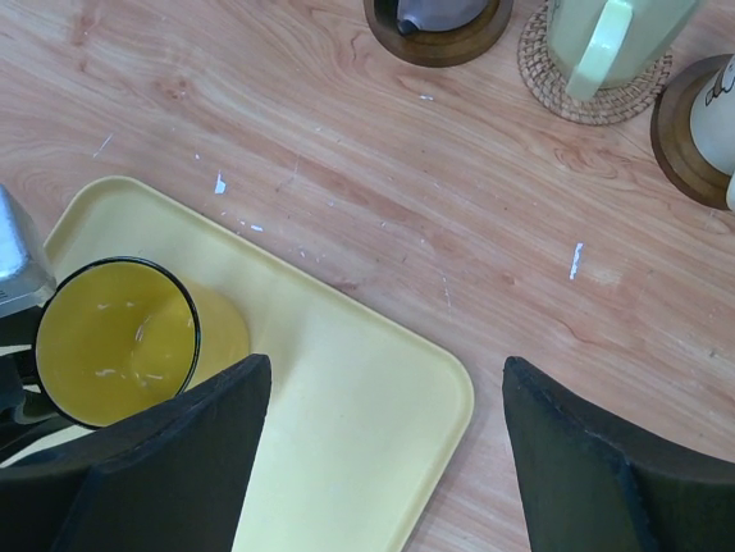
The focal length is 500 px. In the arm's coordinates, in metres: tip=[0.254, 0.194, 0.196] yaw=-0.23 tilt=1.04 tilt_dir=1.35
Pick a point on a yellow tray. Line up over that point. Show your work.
Yellow tray: at (371, 409)
Where the gripper would land: (401, 380)
Offset right in the picture ≈ -0.019 m
Offset up in the picture ≈ -0.018 m
Picture right, in the arm's axes = (cos(yaw), sin(yaw)) = (cos(-0.23), sin(-0.23)) = (0.974, -0.228)
Picture up, in the arm's axes = (-sin(yaw), cos(yaw)) = (0.228, 0.974)
Move = offset right * picture right + offset up * picture up = -0.019 * (0.974, -0.228) + (-0.018) * (0.228, 0.974) = (-0.023, -0.013) m
Goal = tip + move = (0.254, 0.194) + (-0.023, -0.013) = (0.231, 0.181) m
Distance to move = sqrt((-0.023)^2 + (-0.013)^2) = 0.026 m
Lined up already (within 0.02 m)? 0.026 >= 0.02, so no
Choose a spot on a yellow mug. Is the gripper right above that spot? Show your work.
Yellow mug: at (129, 333)
Where the gripper would land: (401, 380)
Offset right in the picture ≈ -0.171 m
Offset up in the picture ≈ 0.029 m
Picture right, in the arm's axes = (cos(yaw), sin(yaw)) = (cos(-0.23), sin(-0.23)) = (0.974, -0.228)
Picture up, in the arm's axes = (-sin(yaw), cos(yaw)) = (0.228, 0.974)
Move = offset right * picture right + offset up * picture up = -0.171 * (0.974, -0.228) + 0.029 * (0.228, 0.974) = (-0.160, 0.067) m
Goal = tip + move = (0.254, 0.194) + (-0.160, 0.067) = (0.094, 0.261) m
Distance to move = sqrt((-0.160)^2 + 0.067^2) = 0.173 m
Lined up (within 0.02 m)? 0.173 >= 0.02, so no
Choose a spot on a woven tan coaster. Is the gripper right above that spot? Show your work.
Woven tan coaster: at (612, 105)
Where the gripper would land: (401, 380)
Offset right in the picture ≈ 0.149 m
Offset up in the picture ≈ 0.190 m
Picture right, in the arm's axes = (cos(yaw), sin(yaw)) = (cos(-0.23), sin(-0.23)) = (0.974, -0.228)
Picture up, in the arm's axes = (-sin(yaw), cos(yaw)) = (0.228, 0.974)
Move = offset right * picture right + offset up * picture up = 0.149 * (0.974, -0.228) + 0.190 * (0.228, 0.974) = (0.188, 0.151) m
Goal = tip + move = (0.254, 0.194) + (0.188, 0.151) = (0.442, 0.345) m
Distance to move = sqrt(0.188^2 + 0.151^2) = 0.241 m
Lined up (within 0.02 m)? 0.241 >= 0.02, so no
